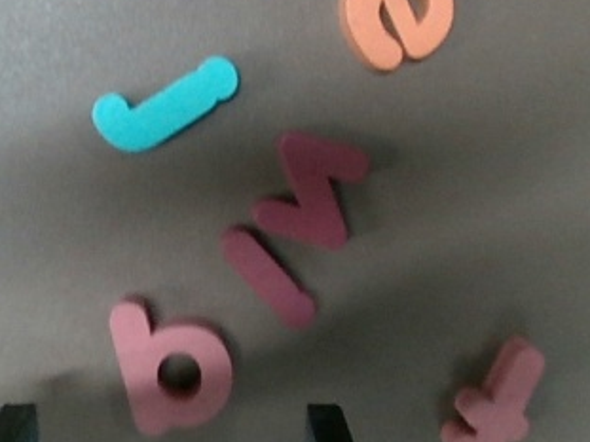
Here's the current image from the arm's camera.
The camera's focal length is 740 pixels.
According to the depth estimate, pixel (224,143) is 172mm from the camera.
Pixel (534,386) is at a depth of 193mm.
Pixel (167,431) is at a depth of 182mm.
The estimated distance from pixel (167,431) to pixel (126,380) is 20mm.
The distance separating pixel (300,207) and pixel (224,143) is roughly 23mm.
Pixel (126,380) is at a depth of 170mm.
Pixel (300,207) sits 171mm from the camera.
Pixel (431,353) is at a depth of 193mm.
